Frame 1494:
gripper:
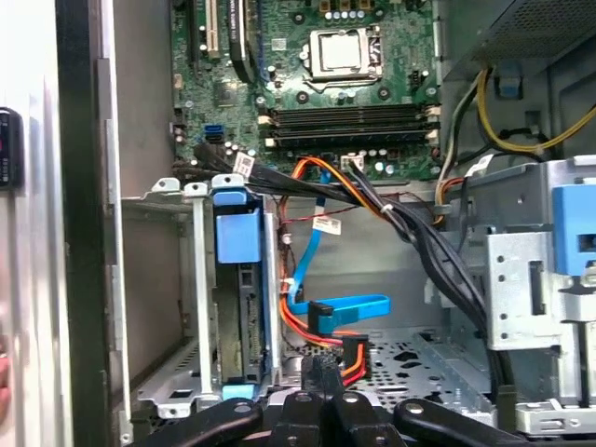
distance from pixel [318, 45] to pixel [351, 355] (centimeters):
27.2
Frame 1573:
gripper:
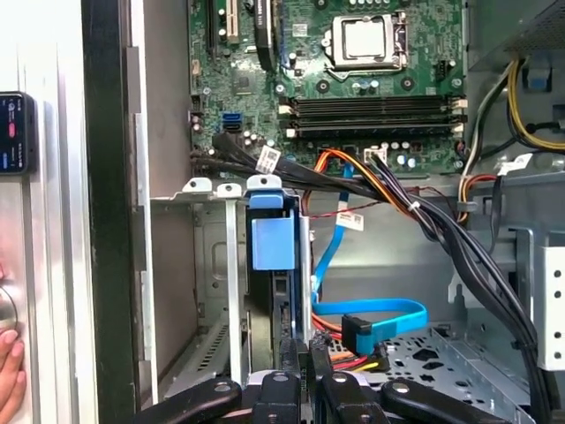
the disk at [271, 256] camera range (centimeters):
17.7
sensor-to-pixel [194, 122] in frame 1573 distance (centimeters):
30.8
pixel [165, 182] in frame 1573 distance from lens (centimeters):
24.7
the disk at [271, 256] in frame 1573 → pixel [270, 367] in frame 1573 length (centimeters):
5.9
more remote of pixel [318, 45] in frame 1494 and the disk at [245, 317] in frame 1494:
pixel [318, 45] in frame 1494
